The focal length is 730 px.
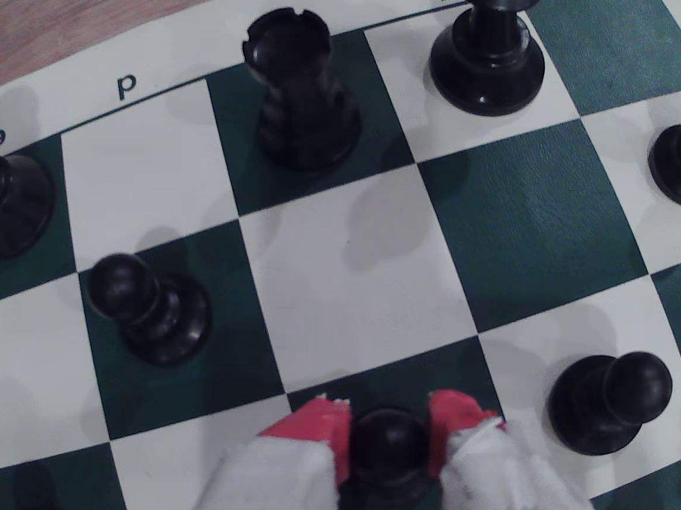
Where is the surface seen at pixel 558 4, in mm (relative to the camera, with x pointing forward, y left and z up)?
(157, -51, 60)

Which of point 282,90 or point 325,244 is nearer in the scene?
point 282,90

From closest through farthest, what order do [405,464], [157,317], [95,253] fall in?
1. [405,464]
2. [157,317]
3. [95,253]

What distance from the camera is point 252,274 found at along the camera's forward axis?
5.60 inches

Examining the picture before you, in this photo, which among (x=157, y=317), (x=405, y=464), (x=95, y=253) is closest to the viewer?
(x=405, y=464)

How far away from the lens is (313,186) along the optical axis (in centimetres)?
14.7

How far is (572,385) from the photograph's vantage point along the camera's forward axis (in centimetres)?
12.3

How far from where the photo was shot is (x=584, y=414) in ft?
0.389

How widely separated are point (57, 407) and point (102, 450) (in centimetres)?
1.4

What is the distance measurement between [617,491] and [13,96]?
0.544 ft

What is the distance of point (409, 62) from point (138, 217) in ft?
0.221

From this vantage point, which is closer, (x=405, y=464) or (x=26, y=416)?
(x=405, y=464)

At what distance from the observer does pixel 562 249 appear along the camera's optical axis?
138 millimetres

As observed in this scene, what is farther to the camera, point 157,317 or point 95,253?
point 95,253

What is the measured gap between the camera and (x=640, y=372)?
10.0 cm

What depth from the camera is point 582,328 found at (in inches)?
5.19

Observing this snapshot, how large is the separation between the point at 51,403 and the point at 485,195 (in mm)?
99

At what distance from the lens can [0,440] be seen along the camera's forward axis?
13.6cm

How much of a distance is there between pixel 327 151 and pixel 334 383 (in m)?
0.045

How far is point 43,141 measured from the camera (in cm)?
15.9

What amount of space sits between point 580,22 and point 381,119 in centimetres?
5.5

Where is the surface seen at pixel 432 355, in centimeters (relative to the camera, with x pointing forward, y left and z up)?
(13.3, -1.7, -1.9)

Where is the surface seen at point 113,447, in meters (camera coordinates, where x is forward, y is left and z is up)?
(0.134, 0.045, -0.038)
